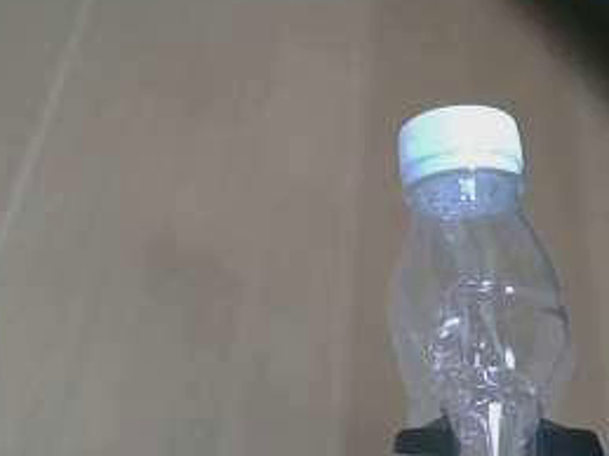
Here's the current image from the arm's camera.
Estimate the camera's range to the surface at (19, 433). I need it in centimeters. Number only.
34.8
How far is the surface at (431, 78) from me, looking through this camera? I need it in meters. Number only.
0.544
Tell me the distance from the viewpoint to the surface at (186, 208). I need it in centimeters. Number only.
43.2
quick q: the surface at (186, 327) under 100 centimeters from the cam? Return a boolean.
true
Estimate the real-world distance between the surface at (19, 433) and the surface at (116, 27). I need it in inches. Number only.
8.7
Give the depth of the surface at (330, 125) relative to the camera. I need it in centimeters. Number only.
49.2
